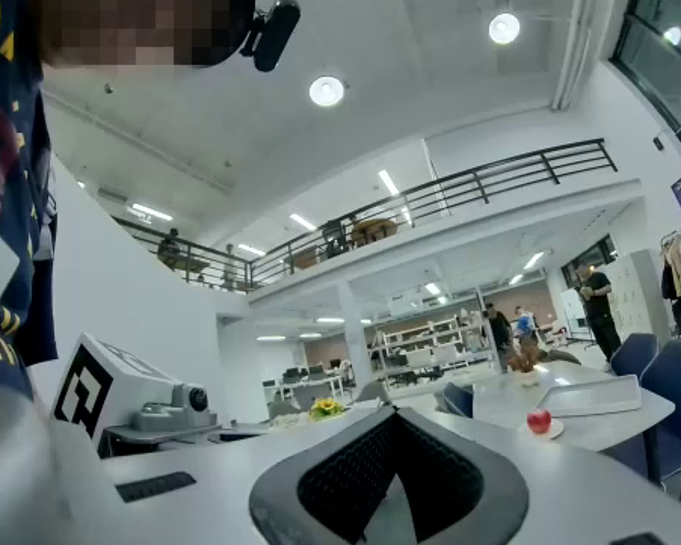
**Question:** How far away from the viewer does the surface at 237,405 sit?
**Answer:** Roughly 5.22 metres

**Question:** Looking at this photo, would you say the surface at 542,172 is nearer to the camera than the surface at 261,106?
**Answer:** Yes

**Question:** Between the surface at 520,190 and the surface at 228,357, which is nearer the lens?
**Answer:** The surface at 520,190

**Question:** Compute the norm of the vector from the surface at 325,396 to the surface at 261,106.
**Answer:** Roughly 4.86 metres

